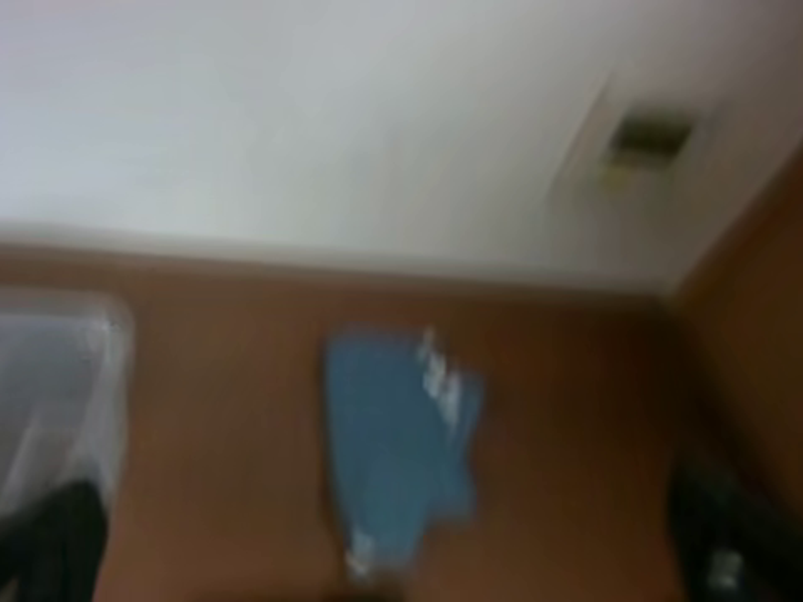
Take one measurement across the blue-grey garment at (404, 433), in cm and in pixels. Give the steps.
Physical size ≈ 20.3 cm
Edge pixels: (404, 335), (404, 566)
Apparent size = 566 − 335 = 231 px
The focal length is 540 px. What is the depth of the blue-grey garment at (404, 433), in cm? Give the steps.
Depth = focal length × physical size ÷ apparent size = 540 × 20.3 ÷ 231 = 47.5 cm
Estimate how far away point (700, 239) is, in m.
0.672
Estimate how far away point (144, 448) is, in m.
0.454
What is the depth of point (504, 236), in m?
0.652
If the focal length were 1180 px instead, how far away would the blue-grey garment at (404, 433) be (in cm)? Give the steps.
Depth = focal length × physical size ÷ apparent size = 1180 × 20.3 ÷ 231 = 103.7 cm
